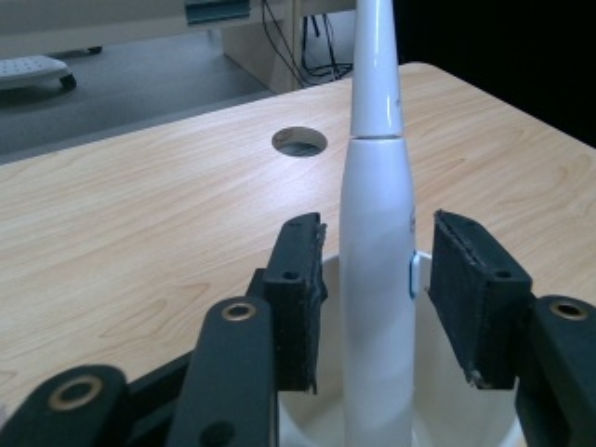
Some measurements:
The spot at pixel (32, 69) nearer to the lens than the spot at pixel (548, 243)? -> no
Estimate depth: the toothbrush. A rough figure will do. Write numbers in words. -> ninety-seven millimetres
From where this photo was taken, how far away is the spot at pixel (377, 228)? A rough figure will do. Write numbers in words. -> ninety-four millimetres
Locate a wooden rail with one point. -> not in frame
